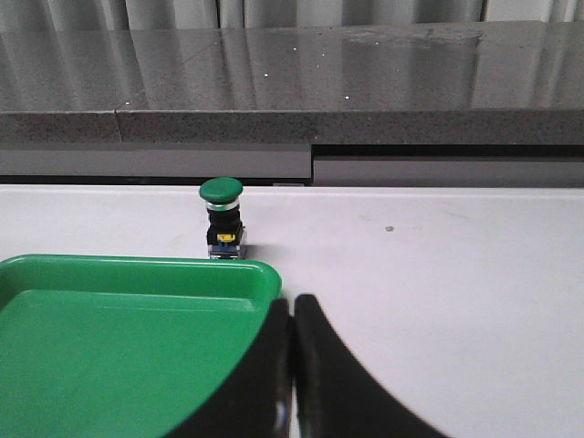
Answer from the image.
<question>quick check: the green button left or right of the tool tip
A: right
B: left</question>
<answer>B</answer>
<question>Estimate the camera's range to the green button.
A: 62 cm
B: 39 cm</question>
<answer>B</answer>
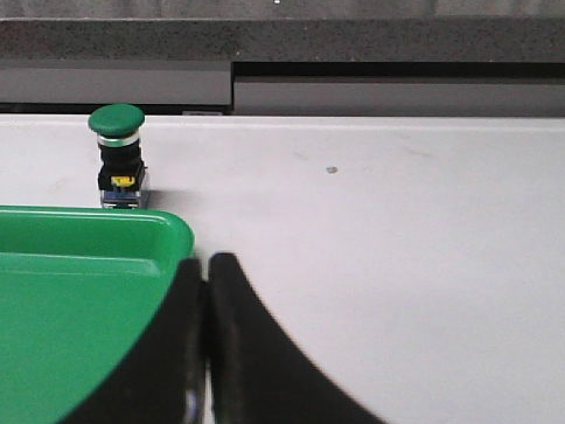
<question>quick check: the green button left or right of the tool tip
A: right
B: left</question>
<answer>B</answer>
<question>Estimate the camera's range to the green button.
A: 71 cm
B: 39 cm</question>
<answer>B</answer>
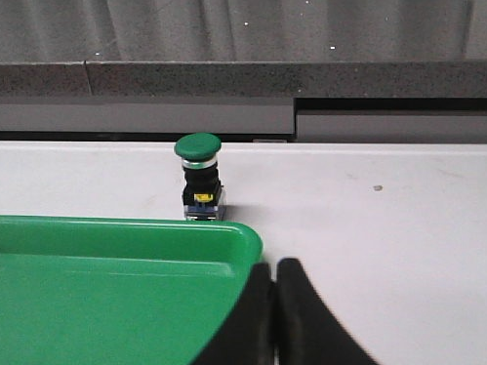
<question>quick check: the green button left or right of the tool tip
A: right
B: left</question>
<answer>B</answer>
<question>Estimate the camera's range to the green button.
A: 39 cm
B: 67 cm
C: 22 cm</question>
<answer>A</answer>
